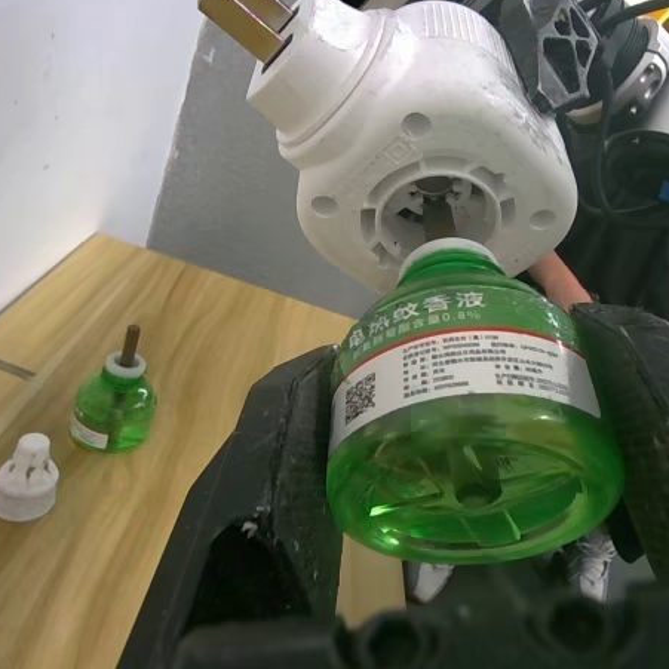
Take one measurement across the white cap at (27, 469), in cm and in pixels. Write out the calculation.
Real size ≈ 4.2 cm
Edge pixels: (19, 523), (33, 433)
Size in the image = √((33 - 19)² + (523 - 433)²) = 91 px
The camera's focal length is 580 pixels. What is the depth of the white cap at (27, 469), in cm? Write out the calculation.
Depth = focal length × real size / size in the image = 580 × 4.2 / 91 = 26.8 cm
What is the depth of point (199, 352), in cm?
42.3
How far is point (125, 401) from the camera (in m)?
0.316
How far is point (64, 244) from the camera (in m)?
0.481
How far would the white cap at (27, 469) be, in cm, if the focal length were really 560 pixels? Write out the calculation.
Depth = focal length × real size / size in the image = 560 × 4.2 / 91 = 25.8 cm
